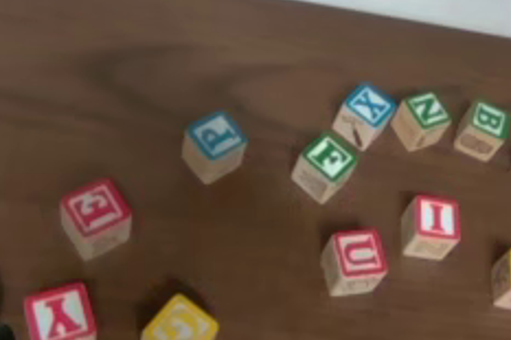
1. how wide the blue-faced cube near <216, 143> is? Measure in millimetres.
42 millimetres
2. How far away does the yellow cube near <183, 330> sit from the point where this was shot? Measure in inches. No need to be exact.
15 inches
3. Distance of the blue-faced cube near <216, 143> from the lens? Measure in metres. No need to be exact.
0.45 metres
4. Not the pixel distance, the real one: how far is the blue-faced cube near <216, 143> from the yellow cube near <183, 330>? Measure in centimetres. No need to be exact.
12 centimetres
